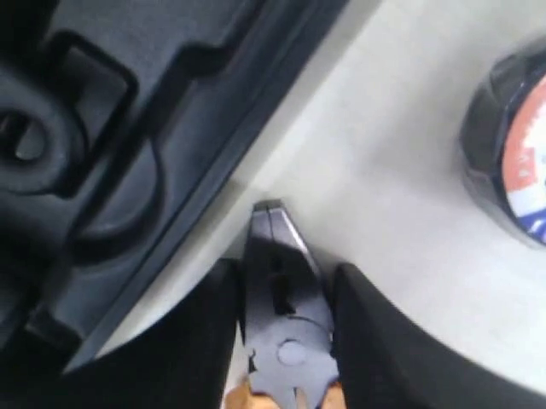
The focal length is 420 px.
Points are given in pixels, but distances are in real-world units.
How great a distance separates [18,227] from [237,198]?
54 millimetres

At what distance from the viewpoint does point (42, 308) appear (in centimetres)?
10.8

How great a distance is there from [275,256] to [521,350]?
81 millimetres

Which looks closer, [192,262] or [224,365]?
[224,365]

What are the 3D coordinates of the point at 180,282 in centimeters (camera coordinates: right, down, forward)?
(-2.5, 2.6, 11.6)

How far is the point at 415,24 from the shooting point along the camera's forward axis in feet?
0.304

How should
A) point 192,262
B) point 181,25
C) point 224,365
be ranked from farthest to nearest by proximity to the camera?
point 192,262 → point 181,25 → point 224,365

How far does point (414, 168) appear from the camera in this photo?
104 mm

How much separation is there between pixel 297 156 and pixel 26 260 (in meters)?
0.072

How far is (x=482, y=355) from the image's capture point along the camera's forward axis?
12.4cm

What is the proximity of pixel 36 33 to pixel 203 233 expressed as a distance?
0.059 m

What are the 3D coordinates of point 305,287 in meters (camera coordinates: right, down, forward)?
(0.008, 0.024, 0.102)

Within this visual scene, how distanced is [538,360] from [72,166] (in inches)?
5.44

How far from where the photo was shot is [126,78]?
92 mm

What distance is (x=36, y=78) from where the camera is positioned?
0.277 ft

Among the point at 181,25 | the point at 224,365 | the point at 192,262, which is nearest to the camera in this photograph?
the point at 224,365

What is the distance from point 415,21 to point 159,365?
0.085 meters

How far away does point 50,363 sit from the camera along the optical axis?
0.358 ft

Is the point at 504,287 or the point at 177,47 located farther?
the point at 504,287

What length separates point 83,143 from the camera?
9.2 cm

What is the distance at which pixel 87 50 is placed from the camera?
0.297ft

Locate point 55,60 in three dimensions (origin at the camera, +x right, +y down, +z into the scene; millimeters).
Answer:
(-47, -27, 91)
